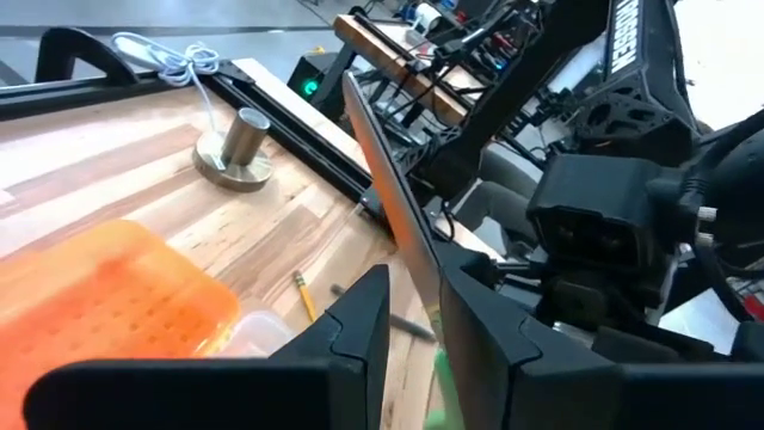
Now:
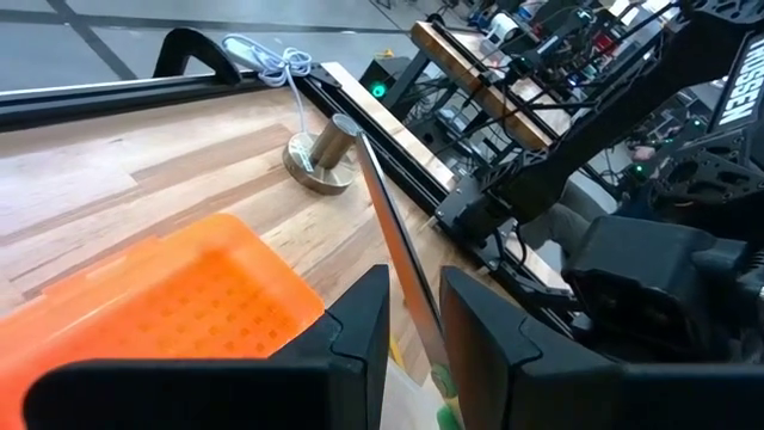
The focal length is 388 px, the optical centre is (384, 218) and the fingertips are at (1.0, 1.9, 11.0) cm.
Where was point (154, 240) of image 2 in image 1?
[34, 255]
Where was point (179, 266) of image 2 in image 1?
[69, 280]
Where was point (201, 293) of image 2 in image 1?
[97, 306]
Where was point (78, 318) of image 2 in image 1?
out of view
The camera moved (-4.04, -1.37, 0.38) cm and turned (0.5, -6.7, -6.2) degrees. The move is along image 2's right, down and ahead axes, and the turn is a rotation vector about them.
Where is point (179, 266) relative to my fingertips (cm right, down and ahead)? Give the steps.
Match in image 1: (69, 280)
Lens distortion: small
Corrected for the turn = (69, 280) rotated by (-0.5, 6.7, 6.2) degrees = (133, 249)
Disparity in x = 133 - 179 = -46 px
Pixels from centre = 133 - 384 = -251 px
Depth = (focal length * move right - pixels from centre * move ahead) / disparity = (388 * (-4.04) - (-251) * 0.38) / (-46) = (-1567.52 - (-95.38)) / (-46) = -1472.14 / (-46) = 32.0 cm
Right of the camera ≈ -17.1 cm
Down from the camera ≈ 4.0 cm
From the fingertips = (right, down, depth) - fingertips = (-17.1, 4.0, 32.0) - (1.0, 1.9, 11.0) = (-18.1, 2.1, 21.0) cm
Between the fingers? no
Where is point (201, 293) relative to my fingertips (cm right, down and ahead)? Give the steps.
Match in image 1: (97, 306)
Lens distortion: small
Corrected for the turn = (97, 306) rotated by (-0.5, 6.7, 6.2) degrees = (154, 276)
Disparity in x = 154 - 201 = -47 px
Pixels from centre = 154 - 384 = -230 px
Depth = (focal length * move right - pixels from centre * move ahead) / disparity = (388 * (-4.04) - (-230) * 0.38) / (-47) = (-1567.52 - (-87.4)) / (-47) = -1480.12 / (-47) = 31.5 cm
Right of the camera = (x - centre x) * depth / focal length = (201 - 384) * 31.5 / 388 = -14.9 cm
Down from the camera = (y - centre y) * depth / focal length = (293 - 218) * 31.5 / 388 = 6.1 cm
From the fingertips = (right, down, depth) - fingertips = (-14.9, 6.1, 31.5) - (1.0, 1.9, 11.0) = (-15.9, 4.2, 20.5) cm
Between the fingers? no
